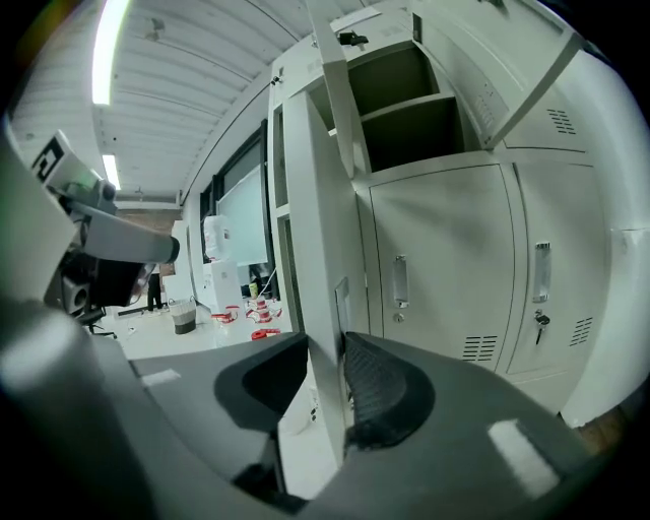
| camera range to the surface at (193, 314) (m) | 1.60 |
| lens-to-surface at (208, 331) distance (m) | 1.56 |
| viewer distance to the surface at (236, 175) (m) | 2.16 |
